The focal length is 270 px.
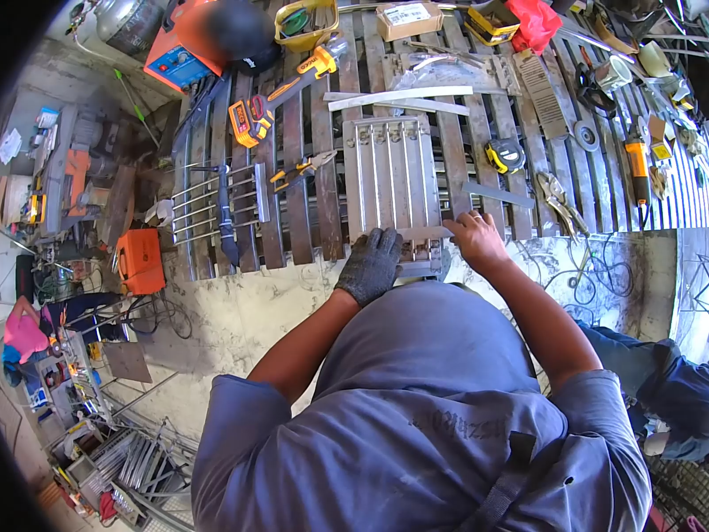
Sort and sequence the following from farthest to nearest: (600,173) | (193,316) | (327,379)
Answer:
1. (193,316)
2. (600,173)
3. (327,379)

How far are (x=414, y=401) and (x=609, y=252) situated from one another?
1.984 metres

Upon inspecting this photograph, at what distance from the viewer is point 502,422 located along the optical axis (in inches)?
7.70

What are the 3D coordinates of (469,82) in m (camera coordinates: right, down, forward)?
(0.273, -0.471, 0.531)

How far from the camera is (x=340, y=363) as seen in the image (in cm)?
37.5

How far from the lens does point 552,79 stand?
18.97 inches

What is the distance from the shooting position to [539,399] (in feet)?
0.716

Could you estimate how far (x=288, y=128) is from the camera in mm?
609

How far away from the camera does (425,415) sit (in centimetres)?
23.6

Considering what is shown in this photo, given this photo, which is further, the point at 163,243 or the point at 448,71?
the point at 163,243

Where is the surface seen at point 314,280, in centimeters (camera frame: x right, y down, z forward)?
(-22.9, 8.2, 156.3)

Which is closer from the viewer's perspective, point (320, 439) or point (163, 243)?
point (320, 439)

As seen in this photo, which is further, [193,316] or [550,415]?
[193,316]

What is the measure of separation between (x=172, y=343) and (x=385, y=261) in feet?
7.077

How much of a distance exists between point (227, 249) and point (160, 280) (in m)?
1.477

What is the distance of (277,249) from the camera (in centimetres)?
65.0

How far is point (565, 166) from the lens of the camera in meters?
0.525

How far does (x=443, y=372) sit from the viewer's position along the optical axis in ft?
0.925

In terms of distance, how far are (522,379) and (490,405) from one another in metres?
0.095

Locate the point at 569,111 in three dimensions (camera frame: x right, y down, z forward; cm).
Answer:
(58.0, -44.8, 49.1)

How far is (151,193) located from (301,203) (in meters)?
1.803

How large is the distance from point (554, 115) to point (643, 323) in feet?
6.749

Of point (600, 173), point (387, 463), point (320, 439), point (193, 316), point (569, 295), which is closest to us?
point (387, 463)
